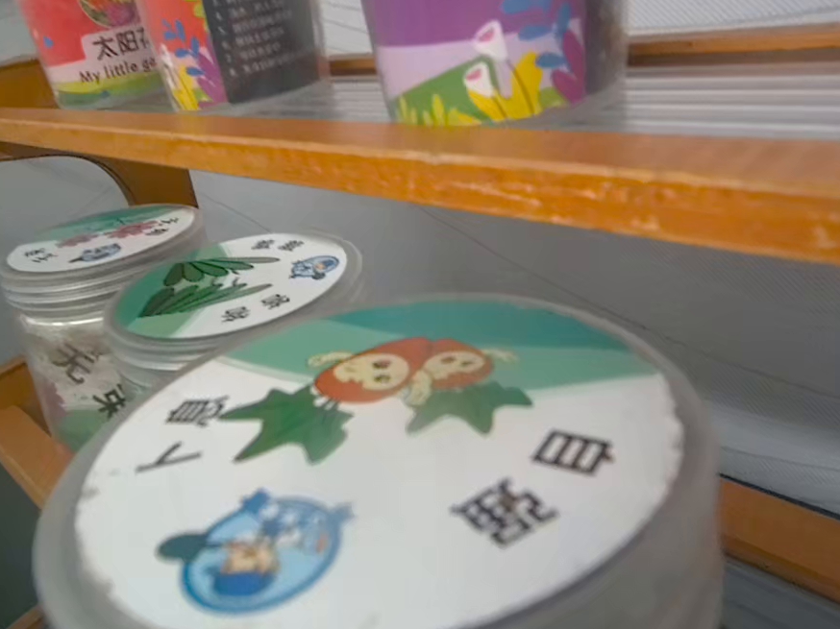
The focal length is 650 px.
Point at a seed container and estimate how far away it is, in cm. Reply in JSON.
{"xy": [381, 485], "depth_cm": 7.9}
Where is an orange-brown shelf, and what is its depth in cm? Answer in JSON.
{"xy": [620, 186], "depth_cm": 8.9}
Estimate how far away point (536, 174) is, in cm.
9.7
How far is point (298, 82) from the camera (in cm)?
20.7
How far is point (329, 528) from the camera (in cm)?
7.4
